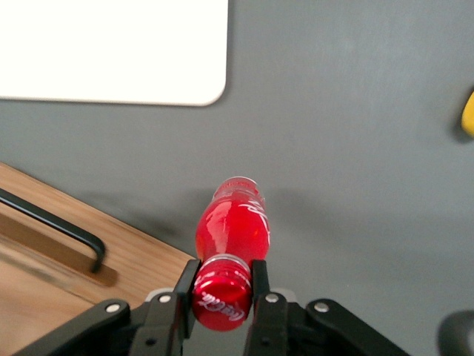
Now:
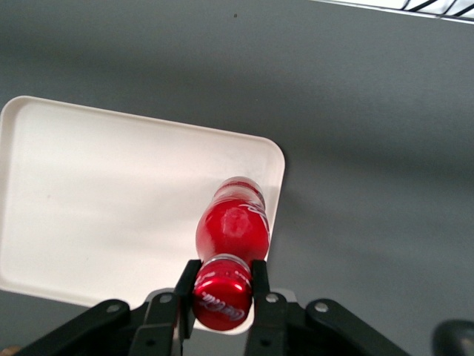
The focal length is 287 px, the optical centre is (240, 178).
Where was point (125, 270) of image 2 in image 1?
[86, 60]
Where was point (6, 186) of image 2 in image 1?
out of view
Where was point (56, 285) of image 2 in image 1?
[20, 88]
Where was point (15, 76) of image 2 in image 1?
out of view
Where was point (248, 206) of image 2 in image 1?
moved
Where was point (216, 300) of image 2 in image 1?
moved
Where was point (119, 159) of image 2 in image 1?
out of view
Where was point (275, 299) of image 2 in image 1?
on the gripper
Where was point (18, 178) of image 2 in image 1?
out of view
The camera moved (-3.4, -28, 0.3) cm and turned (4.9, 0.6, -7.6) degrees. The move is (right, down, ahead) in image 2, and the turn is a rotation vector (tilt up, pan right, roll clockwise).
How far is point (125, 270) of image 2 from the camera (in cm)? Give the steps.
Match in image 1: (86, 60)
Lens distortion: small
Corrected for the turn = (86, 60) rotated by (-4.9, -0.6, 7.6) degrees = (102, 68)
Shift in y = 68 − 270 = -202 px
Pixels from centre = 68 − 178 = -110 px
Depth = (focal length × move down − pixels from centre × move ahead) / shift = (287 × (-28) − (-110) × 0.3) / (-202) = (-8036 − (-33)) / (-202) = -8003 / (-202) = 39.6 cm
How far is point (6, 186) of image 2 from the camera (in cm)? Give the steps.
Match in image 1: out of view, so can't triangulate
Depth ≈ 38.7 cm
